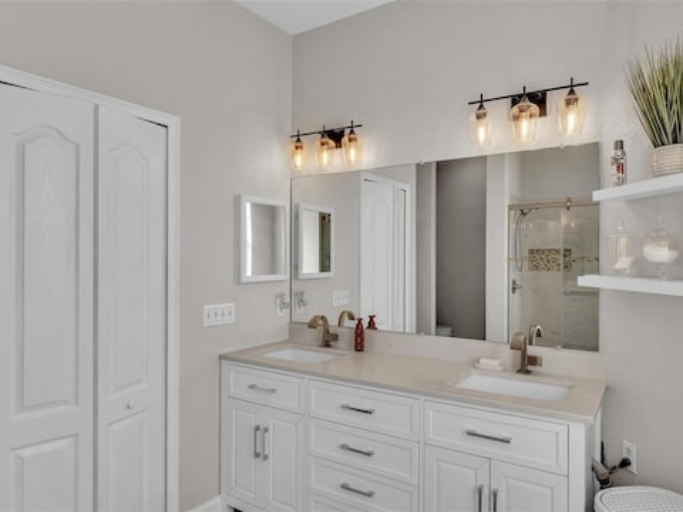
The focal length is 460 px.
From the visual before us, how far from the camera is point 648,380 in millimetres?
1722

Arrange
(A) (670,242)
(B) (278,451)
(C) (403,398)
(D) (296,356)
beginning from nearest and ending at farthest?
1. (A) (670,242)
2. (C) (403,398)
3. (B) (278,451)
4. (D) (296,356)

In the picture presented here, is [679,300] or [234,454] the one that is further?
[234,454]

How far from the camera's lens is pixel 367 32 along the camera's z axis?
276cm

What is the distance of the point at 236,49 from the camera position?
271cm

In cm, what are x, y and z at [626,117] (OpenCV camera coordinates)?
(119, -58, 182)

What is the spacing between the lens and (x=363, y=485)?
2.01 metres

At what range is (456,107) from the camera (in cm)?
242

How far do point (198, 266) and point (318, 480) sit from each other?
4.03ft

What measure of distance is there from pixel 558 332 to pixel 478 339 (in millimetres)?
401

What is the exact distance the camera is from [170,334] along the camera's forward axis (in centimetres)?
236

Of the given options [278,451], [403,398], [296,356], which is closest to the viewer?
[403,398]

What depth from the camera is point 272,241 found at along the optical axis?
115 inches

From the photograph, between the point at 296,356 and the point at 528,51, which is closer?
the point at 528,51

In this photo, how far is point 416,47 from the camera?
8.40ft

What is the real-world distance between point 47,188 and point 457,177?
1845mm

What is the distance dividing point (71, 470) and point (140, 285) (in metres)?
0.80

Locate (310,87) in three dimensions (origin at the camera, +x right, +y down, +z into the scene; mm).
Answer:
(-190, -1093, 3005)

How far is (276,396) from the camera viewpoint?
2338 mm

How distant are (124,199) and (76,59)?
60cm

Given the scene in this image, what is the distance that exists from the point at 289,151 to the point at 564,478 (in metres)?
2.39

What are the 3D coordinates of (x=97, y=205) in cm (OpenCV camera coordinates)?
(-103, -21, 205)

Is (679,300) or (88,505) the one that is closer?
(679,300)
